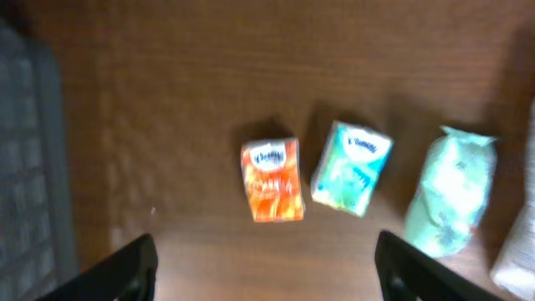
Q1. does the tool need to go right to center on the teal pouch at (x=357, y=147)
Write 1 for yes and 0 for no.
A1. 1

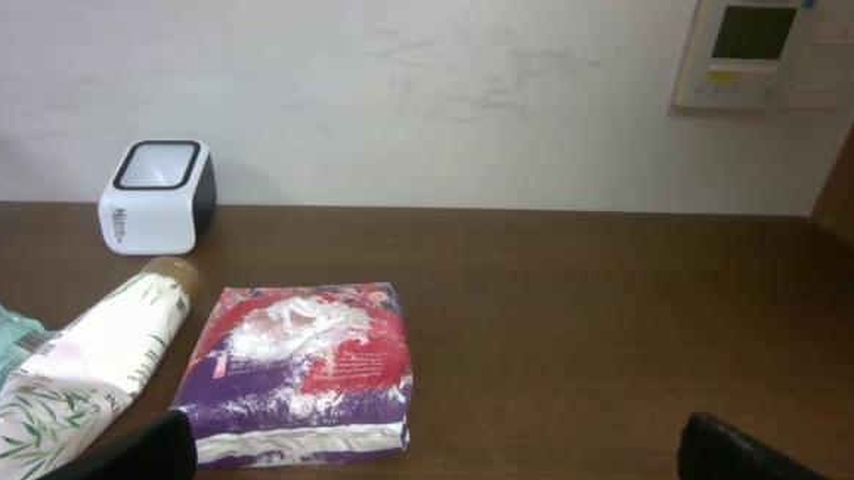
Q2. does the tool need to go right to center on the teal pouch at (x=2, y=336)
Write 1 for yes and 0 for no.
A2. 0

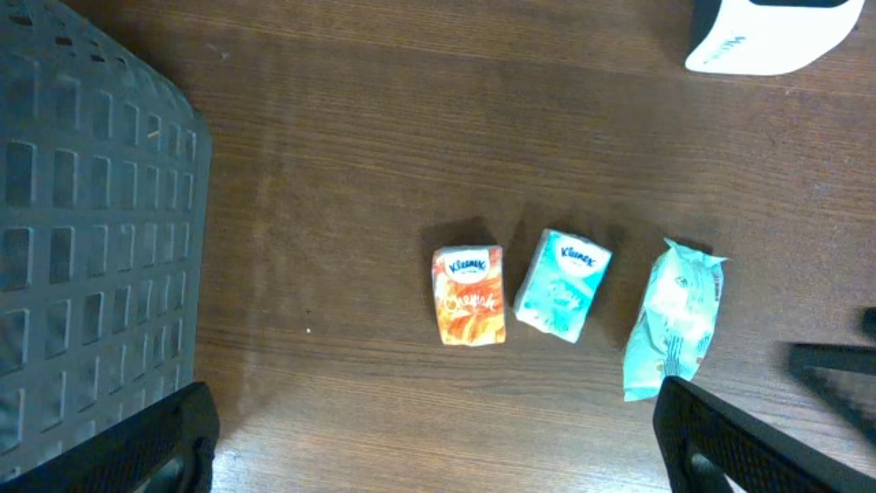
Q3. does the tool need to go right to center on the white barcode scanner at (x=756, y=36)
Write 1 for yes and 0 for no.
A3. 1

